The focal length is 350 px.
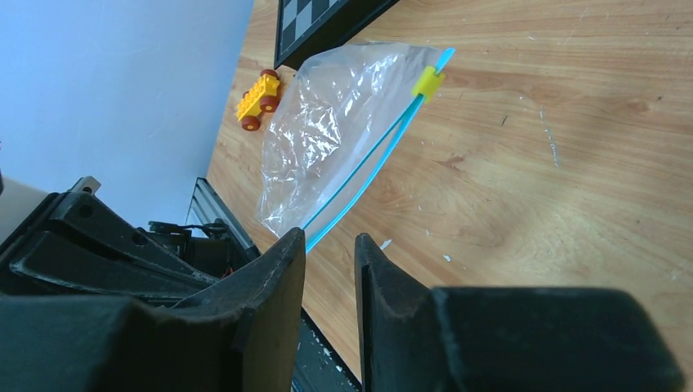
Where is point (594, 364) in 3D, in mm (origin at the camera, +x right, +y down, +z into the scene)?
(22, 15, 30)

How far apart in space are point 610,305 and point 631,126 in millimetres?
196

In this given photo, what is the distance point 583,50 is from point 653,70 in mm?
38

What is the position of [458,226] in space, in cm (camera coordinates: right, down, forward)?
(8.2, 2.3, 25.1)

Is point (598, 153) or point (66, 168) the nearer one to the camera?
point (598, 153)

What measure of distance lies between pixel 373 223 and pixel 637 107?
0.20 meters

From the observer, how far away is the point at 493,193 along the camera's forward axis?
234 mm

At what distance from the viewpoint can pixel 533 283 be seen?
0.673 ft

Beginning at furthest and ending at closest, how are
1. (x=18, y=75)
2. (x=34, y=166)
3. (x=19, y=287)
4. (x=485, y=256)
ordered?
(x=34, y=166)
(x=18, y=75)
(x=485, y=256)
(x=19, y=287)

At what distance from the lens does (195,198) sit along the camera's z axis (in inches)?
31.24

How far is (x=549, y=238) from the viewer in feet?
0.66

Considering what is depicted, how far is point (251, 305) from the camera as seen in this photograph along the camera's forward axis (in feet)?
0.23

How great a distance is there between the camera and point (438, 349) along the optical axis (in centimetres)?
3.3

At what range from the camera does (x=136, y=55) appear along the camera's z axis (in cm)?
65.6

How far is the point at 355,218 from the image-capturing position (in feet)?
1.12

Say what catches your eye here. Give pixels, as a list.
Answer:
- yellow slider (427, 84)
- bag (335, 131)

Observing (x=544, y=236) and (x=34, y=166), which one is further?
(x=34, y=166)

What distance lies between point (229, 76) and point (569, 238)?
28.56 inches
